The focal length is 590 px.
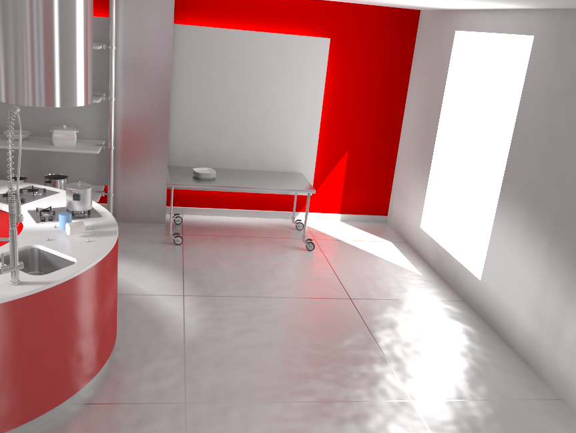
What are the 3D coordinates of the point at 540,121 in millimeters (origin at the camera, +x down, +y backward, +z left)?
(-720, -4573, -1920)

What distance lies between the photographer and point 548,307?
4.39 metres

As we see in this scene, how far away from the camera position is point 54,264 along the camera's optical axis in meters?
3.57

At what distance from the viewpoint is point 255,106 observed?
6588 millimetres

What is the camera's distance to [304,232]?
6.40 m

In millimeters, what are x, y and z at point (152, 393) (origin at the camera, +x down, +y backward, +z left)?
(1128, -3767, 866)

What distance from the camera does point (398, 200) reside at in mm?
7291

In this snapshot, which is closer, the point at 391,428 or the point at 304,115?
the point at 391,428

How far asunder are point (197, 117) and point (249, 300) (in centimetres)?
238

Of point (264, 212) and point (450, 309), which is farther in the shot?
point (264, 212)

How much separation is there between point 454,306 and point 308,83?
9.42 feet

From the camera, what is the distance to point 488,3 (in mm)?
4500

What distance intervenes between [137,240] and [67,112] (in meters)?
1.58

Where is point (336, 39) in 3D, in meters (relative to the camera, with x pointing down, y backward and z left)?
(-2.04, -6.80, -0.56)

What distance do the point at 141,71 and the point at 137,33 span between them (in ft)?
1.27

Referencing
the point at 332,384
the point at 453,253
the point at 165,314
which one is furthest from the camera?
the point at 453,253

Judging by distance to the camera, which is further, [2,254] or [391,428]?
[391,428]

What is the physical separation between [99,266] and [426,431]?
7.39 feet

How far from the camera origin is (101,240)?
3.79 metres

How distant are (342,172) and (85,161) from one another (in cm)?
304

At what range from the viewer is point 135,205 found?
6.64 meters

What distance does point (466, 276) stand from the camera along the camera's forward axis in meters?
5.58

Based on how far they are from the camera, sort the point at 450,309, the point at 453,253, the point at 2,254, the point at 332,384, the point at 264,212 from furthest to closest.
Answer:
1. the point at 264,212
2. the point at 453,253
3. the point at 450,309
4. the point at 332,384
5. the point at 2,254
